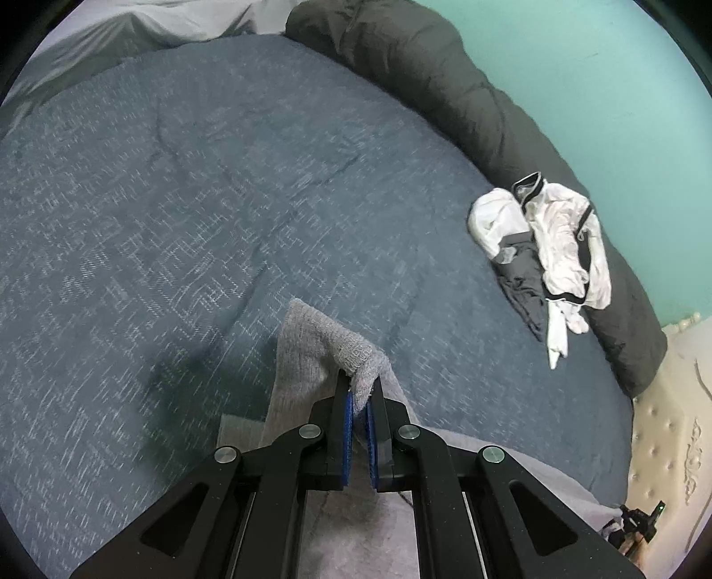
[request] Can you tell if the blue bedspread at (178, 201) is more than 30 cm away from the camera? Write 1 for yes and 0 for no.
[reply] 0
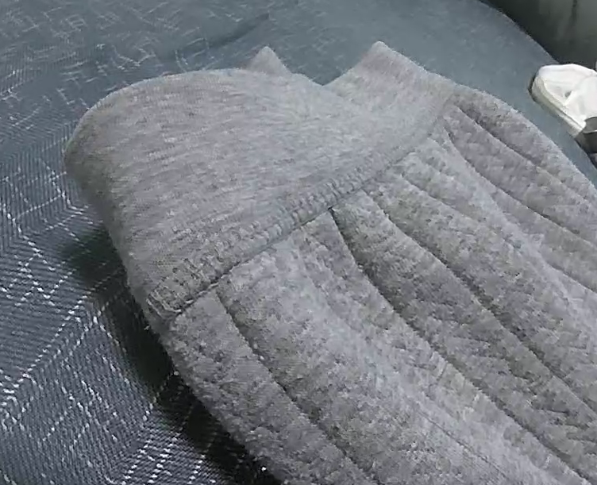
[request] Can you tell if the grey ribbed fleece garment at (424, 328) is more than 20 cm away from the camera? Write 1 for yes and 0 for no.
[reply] 0
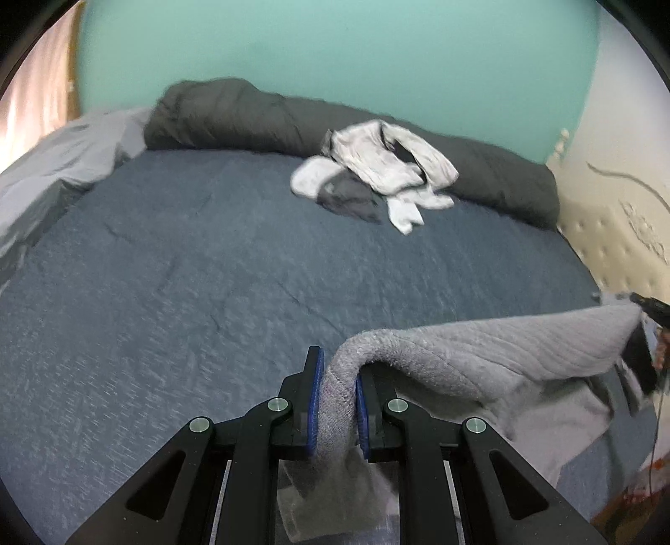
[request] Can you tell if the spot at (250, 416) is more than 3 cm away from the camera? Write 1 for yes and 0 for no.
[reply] 1
